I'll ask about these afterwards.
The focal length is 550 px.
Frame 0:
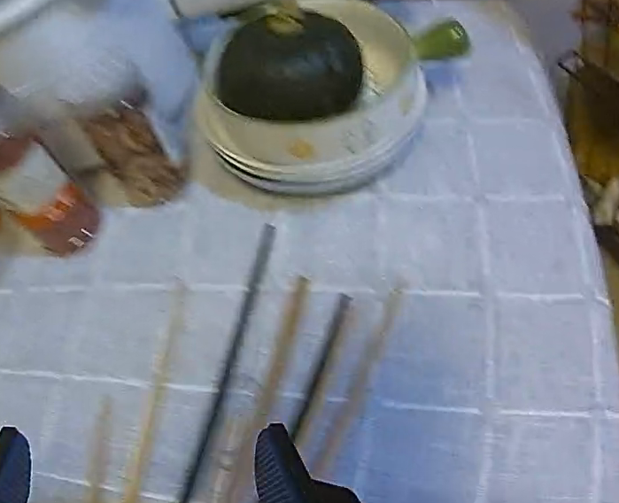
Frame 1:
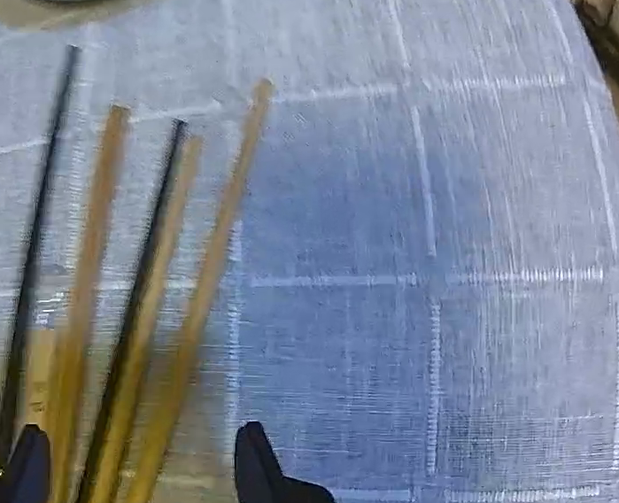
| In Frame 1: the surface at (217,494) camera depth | 18 centimeters. |
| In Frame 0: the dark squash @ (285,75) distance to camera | 33 centimeters. |
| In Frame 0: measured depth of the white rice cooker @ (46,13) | 32 centimeters. |
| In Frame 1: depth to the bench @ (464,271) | 18 centimeters. |
